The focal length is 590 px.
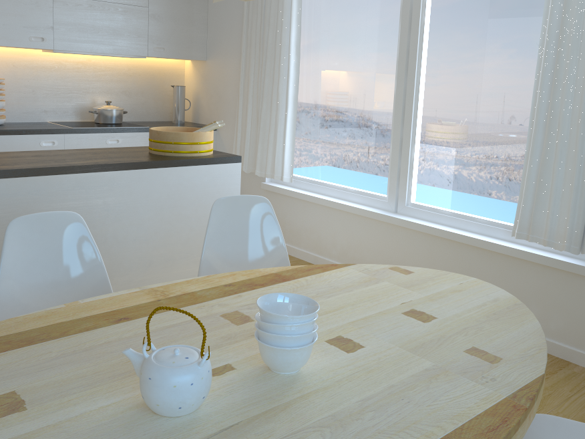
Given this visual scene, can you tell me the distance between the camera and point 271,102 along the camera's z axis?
4.67 m

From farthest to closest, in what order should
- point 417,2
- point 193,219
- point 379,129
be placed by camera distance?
point 379,129 → point 417,2 → point 193,219

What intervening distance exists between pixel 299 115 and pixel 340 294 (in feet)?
9.77

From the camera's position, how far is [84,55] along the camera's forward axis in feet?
16.8

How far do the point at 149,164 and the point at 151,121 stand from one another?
8.63ft

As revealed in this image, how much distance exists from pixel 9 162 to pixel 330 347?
2032 mm

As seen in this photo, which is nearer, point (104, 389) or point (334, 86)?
point (104, 389)

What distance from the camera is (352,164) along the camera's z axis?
4.35 m

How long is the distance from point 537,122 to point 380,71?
1.30 m

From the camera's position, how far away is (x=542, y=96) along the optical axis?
3032mm

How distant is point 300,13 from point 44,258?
3008 millimetres

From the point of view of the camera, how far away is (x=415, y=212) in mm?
3927

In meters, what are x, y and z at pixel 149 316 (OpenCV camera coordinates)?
(-0.29, 0.20, 1.25)

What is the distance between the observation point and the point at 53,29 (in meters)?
4.54

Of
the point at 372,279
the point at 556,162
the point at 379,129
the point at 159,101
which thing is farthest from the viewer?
the point at 159,101

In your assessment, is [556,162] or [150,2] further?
[150,2]

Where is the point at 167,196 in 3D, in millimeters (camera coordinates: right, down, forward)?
(-679, -125, 3226)

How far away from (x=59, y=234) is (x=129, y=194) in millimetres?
931

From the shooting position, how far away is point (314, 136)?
15.2 feet

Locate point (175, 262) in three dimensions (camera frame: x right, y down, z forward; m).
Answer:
(-0.65, 0.24, 3.35)

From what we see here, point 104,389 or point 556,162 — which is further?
point 556,162

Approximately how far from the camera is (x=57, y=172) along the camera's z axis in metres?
2.81

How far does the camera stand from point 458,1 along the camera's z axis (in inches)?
138
